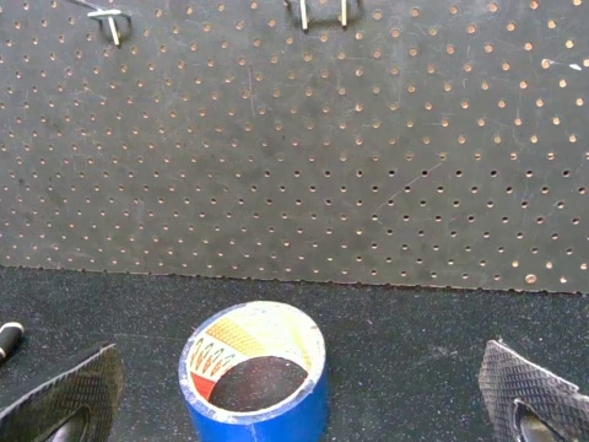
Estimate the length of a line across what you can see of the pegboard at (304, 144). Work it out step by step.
True size ≈ 20.7 cm
Edge pixels: (304, 32), (304, 279)
Size in pixels = 279 - 32 = 247 px
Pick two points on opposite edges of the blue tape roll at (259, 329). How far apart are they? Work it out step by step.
True size ≈ 8.3 cm
Edge pixels: (178, 371), (325, 371)
Size in pixels = 325 - 178 = 147 px
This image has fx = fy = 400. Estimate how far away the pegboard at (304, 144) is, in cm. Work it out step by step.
Depth = focal length · true size / size in pixels = 400 · 20.7 / 247 = 33.5 cm
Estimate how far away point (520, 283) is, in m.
0.339
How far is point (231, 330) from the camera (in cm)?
26.5
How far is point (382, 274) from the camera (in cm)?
35.9
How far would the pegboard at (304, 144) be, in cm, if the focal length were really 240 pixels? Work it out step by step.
Depth = focal length · true size / size in pixels = 240 · 20.7 / 247 = 20.1 cm
